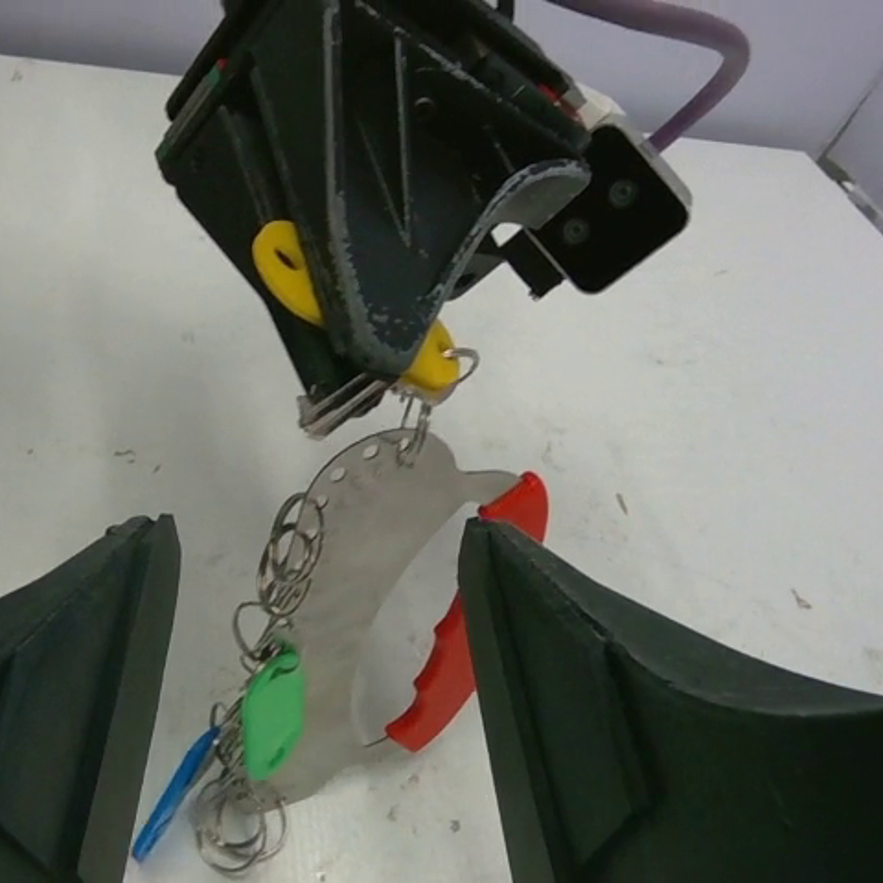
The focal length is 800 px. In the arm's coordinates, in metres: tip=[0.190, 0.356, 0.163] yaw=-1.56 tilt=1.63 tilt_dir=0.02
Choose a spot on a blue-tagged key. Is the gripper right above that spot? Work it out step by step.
Blue-tagged key: at (195, 762)
Going straight down, the gripper lands at: (229, 819)
Offset right in the image ≈ -0.014 m
Offset up in the image ≈ 0.012 m
Image right, in the arm's axes = (cos(yaw), sin(yaw)) = (cos(-1.56), sin(-1.56)) = (0.011, -1.000)
Image up, in the arm's axes = (-sin(yaw), cos(yaw)) = (1.000, 0.011)
Move = offset right * image right + offset up * image up = -0.014 * (0.011, -1.000) + 0.012 * (1.000, 0.011) = (0.012, 0.014) m
Target = tip + move = (0.190, 0.356) + (0.012, 0.014) = (0.202, 0.370) m
Distance to move = sqrt(0.012^2 + 0.014^2) = 0.018 m
Lined up (within 0.02 m)? 0.018 < 0.02, so yes
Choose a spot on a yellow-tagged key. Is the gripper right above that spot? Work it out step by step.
Yellow-tagged key: at (278, 249)
Going straight down, the gripper lands at: (229, 819)
Offset right in the image ≈ -0.016 m, after correcting for the viewing angle (in raw pixels, the point is right of the landing spot)
Offset up in the image ≈ 0.031 m
Image right, in the arm's axes = (cos(yaw), sin(yaw)) = (cos(-1.56), sin(-1.56)) = (0.011, -1.000)
Image up, in the arm's axes = (-sin(yaw), cos(yaw)) = (1.000, 0.011)
Move = offset right * image right + offset up * image up = -0.016 * (0.011, -1.000) + 0.031 * (1.000, 0.011) = (0.031, 0.016) m
Target = tip + move = (0.190, 0.356) + (0.031, 0.016) = (0.221, 0.372) m
Distance to move = sqrt(0.031^2 + 0.016^2) = 0.035 m
Lined up (within 0.02 m)? 0.035 >= 0.02, so no
